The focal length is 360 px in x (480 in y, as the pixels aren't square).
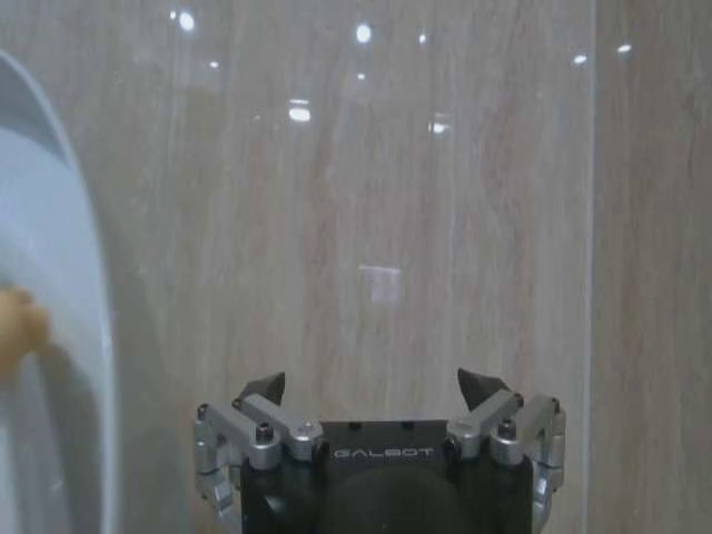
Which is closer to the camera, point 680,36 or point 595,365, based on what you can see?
point 680,36

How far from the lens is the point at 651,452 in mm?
297

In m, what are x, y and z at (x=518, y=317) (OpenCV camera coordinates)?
(0.167, 0.036, 0.380)

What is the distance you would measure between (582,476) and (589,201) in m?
0.216

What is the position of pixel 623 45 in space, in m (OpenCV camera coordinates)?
(0.264, -0.170, 0.362)

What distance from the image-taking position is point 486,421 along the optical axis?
14.7 centimetres

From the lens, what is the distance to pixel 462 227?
38.6 centimetres

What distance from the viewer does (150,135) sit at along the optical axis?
393 mm

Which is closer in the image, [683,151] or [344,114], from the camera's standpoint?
[683,151]

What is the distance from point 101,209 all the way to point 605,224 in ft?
1.733

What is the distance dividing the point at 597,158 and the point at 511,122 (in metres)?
0.095

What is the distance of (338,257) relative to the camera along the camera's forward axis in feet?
1.258

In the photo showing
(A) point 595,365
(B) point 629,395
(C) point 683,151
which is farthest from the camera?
(A) point 595,365

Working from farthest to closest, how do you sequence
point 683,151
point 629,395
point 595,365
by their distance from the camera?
point 595,365, point 629,395, point 683,151

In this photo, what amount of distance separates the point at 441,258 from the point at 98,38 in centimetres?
42.5

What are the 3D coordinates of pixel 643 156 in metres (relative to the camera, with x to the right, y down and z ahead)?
(0.256, -0.078, 0.325)

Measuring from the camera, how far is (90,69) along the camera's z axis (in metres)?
0.403

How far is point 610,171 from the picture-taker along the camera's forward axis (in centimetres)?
36.5

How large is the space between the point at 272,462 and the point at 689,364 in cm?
31.1

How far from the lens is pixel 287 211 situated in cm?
38.6

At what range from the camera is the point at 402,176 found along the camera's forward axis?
1.276 ft

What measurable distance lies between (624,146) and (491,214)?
130mm

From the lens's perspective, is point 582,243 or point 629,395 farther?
point 582,243
